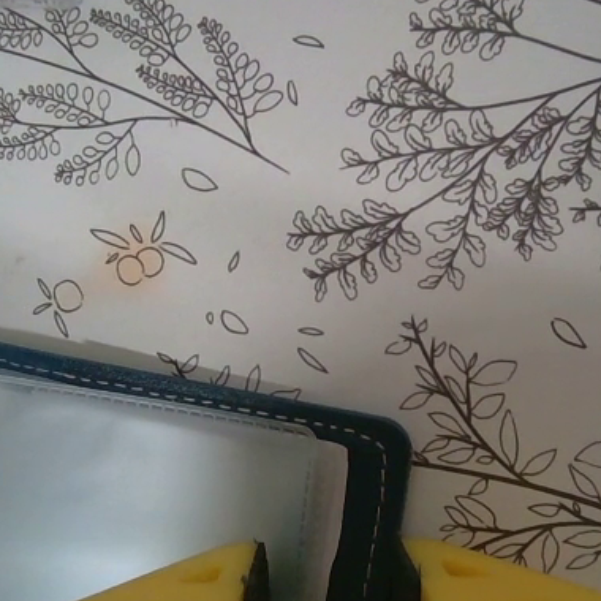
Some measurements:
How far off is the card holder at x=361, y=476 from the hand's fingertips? 0.015 meters
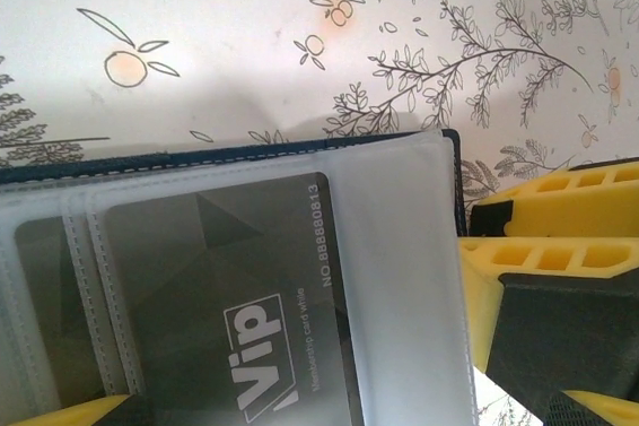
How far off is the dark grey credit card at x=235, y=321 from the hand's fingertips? 0.035 meters
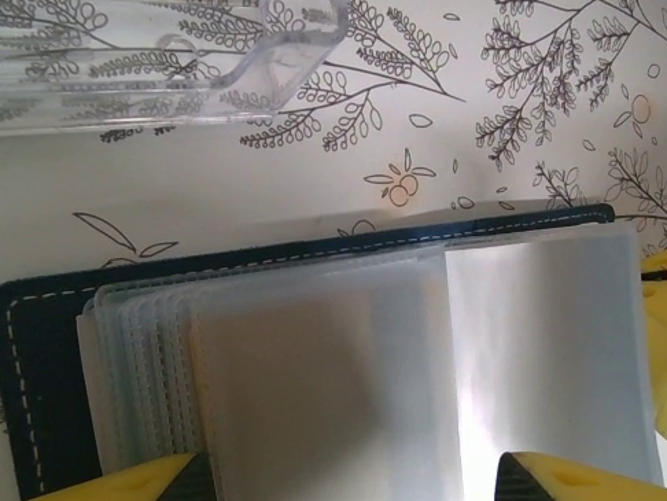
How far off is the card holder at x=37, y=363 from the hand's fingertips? 0.058 meters
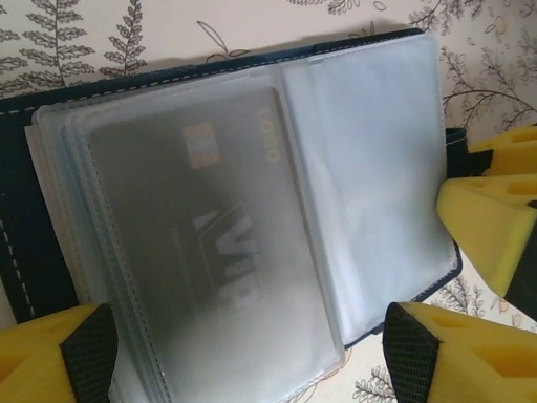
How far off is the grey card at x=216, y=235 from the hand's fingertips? 0.024 meters
